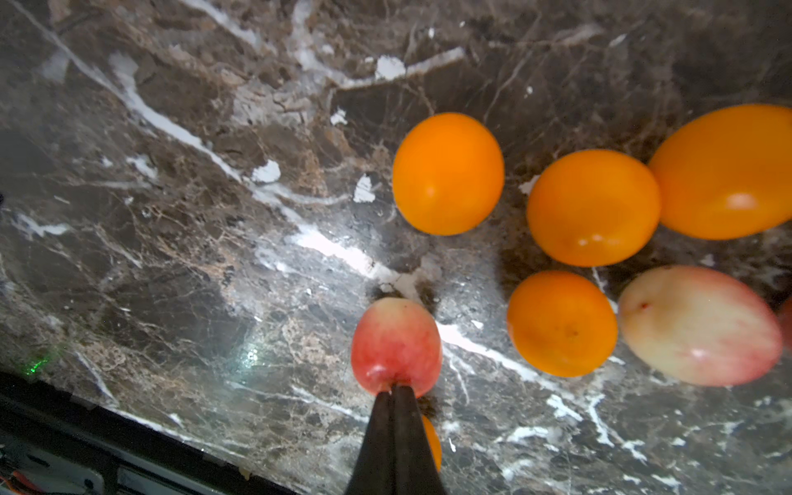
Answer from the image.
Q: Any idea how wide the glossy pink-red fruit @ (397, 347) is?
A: roughly 3 cm
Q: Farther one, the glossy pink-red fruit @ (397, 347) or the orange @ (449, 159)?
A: the glossy pink-red fruit
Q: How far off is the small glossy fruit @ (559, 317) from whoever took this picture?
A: roughly 8 cm
